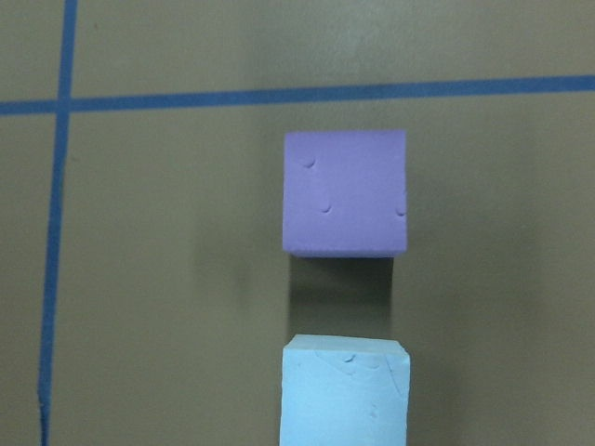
Query: Compared to the spot at pixel <387, 426>, how much farther from the lens is the spot at pixel <529, 291> (cm)? Return JSON.
Result: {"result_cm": 5.5}
Query: From the camera, how far is the spot at pixel <304, 297> (cm)? Return JSON.
Result: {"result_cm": 26.5}
Query: Estimate the distance between the camera and the spot at pixel <578, 73>. I need it in cm. Return JSON.
Result: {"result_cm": 26.0}
Query: How far off is the spot at pixel <304, 297> from the spot at pixel <178, 152> (cm)? Return JSON.
Result: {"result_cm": 12.6}
Query: Distance of the spot at pixel <384, 288> from the lens (cm)? Return JSON.
Result: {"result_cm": 26.0}
Query: From the camera, how far is the spot at pixel <178, 152> (cm)? Return JSON.
Result: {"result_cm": 28.4}
